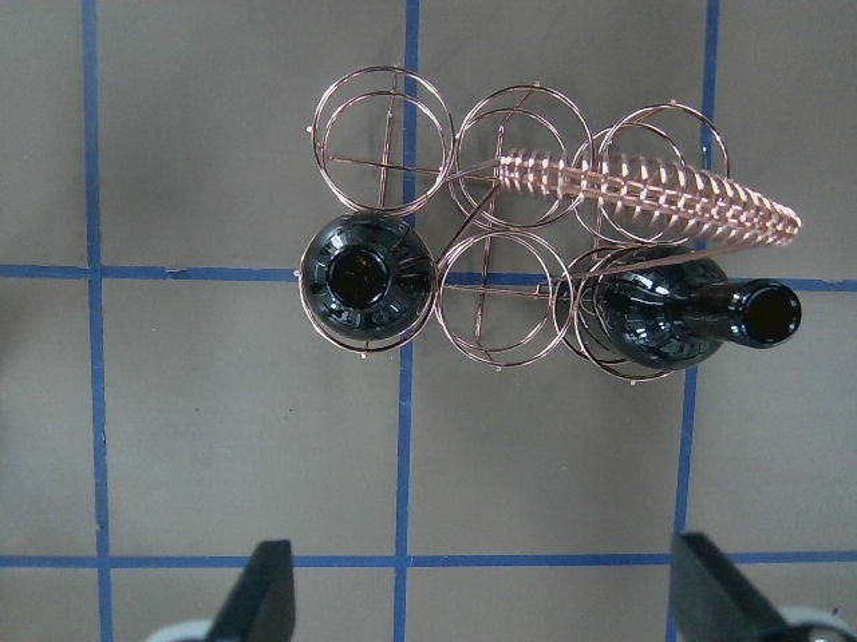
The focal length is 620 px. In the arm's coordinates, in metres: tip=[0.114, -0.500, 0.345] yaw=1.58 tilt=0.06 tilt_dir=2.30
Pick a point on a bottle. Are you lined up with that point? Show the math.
Bottle: pixel (664, 314)
Where the gripper would land: (429, 369)
Offset right in the image ≈ 0.118 m
Offset up in the image ≈ 0.051 m
Image right, in the arm's axes = (cos(yaw), sin(yaw)) = (cos(1.58), sin(1.58)) = (-0.009, 1.000)
Image up, in the arm's axes = (-sin(yaw), cos(yaw)) = (-1.000, -0.009)
Move = offset right · image right + offset up · image up = 0.118 · (-0.009, 1.000) + 0.051 · (-1.000, -0.009) = (-0.052, 0.118) m
Goal = tip + move = (0.114, -0.500) + (-0.052, 0.118) = (0.062, -0.382) m
Length of the move = √((-0.052)² + 0.118²) = 0.129 m
Lined up (within 0.02 m)? 0.129 ≥ 0.02, so no
